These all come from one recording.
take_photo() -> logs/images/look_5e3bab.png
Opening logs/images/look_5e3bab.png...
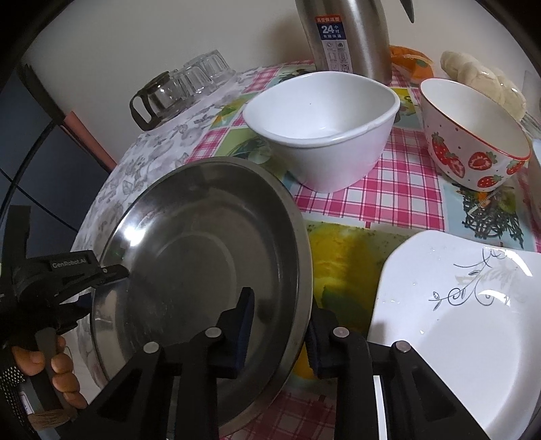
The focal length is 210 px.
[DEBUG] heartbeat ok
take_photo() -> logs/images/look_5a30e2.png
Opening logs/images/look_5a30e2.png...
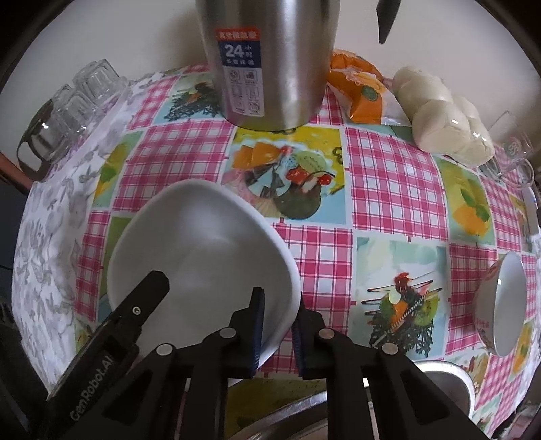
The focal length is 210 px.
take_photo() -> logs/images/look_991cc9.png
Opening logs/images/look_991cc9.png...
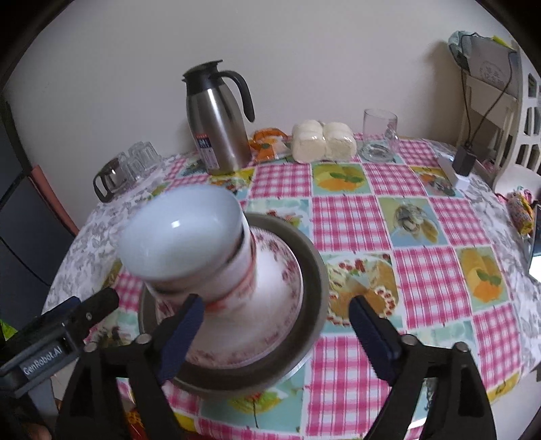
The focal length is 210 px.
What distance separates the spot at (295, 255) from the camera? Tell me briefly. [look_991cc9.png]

Looks like 23.5 cm.

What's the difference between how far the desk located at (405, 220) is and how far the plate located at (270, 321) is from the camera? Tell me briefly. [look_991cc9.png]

It's 9.6 cm deeper.

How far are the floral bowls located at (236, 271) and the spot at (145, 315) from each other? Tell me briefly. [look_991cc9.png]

Roughly 15.0 cm.

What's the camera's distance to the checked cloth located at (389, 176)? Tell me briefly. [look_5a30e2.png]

18.1 cm, roughly.

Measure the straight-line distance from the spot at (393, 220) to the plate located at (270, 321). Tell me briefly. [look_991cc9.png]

Looks like 25.8 cm.

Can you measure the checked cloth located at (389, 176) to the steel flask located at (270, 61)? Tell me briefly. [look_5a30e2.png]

Around 15.4 cm.

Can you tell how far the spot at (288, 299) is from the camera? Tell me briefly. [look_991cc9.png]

About 21.3 cm.

